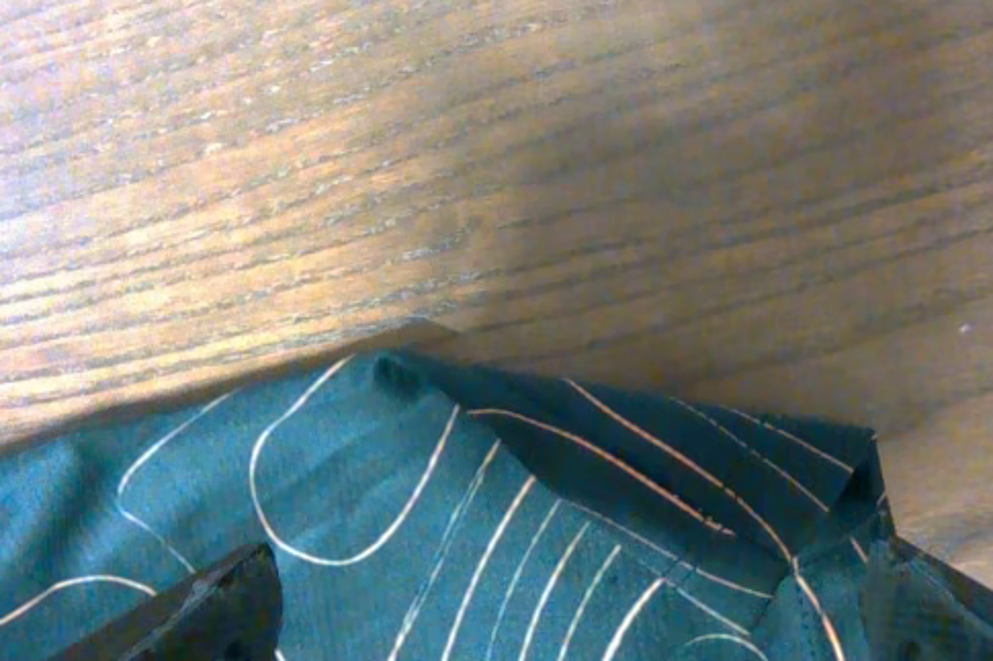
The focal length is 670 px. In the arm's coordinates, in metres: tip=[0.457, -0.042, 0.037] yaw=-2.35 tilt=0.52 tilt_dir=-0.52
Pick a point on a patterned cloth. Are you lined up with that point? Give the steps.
Patterned cloth: pixel (574, 549)
Spot straight below the gripper: (595, 535)
Offset right in the image: about -0.005 m
Offset up in the image: about -0.002 m
Image right, in the arm's axes = (cos(yaw), sin(yaw)) = (cos(-2.35), sin(-2.35)) = (-0.703, -0.711)
Image up, in the arm's axes = (-sin(yaw), cos(yaw)) = (0.711, -0.703)
Move = offset right * image right + offset up * image up = -0.005 * (-0.703, -0.711) + (-0.002) * (0.711, -0.703) = (0.002, 0.005) m
New position = tip + move = (0.457, -0.042) + (0.002, 0.005) = (0.459, -0.037) m
Distance to move = sqrt(0.002^2 + 0.005^2) = 0.005 m
Lined up (within 0.02 m)? 0.005 < 0.02, so yes
